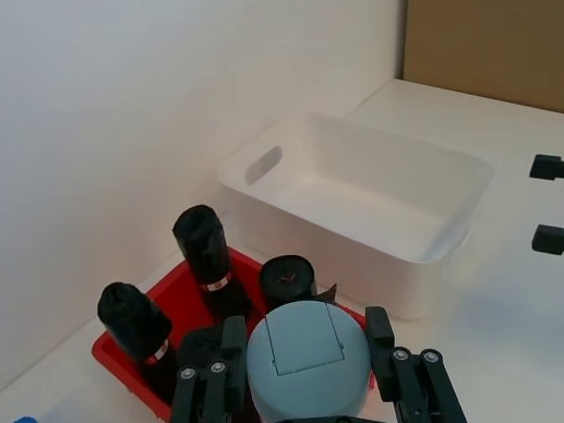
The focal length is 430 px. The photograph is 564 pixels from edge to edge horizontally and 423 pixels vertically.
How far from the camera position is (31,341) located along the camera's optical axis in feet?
1.607

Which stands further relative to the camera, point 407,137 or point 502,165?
point 502,165

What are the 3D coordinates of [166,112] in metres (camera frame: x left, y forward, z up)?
(0.140, 0.518, 0.120)

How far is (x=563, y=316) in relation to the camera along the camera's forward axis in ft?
1.558

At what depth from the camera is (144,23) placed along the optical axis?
45.4cm

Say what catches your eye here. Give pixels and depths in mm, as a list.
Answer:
- brown panel [527,20]: 718 mm

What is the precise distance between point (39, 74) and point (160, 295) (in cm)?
25.0

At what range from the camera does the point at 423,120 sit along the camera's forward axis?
0.804m

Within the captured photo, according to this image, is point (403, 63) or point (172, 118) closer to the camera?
point (172, 118)

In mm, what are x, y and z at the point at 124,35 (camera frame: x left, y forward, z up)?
(165, 442, 185)

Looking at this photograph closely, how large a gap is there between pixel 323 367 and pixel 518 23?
79.2 centimetres

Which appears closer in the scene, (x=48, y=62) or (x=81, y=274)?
(x=48, y=62)

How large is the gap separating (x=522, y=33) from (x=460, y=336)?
574mm

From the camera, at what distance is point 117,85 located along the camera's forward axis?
456 mm

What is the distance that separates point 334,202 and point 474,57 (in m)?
0.442

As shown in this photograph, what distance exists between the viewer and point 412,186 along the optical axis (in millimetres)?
590

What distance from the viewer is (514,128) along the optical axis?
0.750m

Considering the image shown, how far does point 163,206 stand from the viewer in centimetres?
57.0
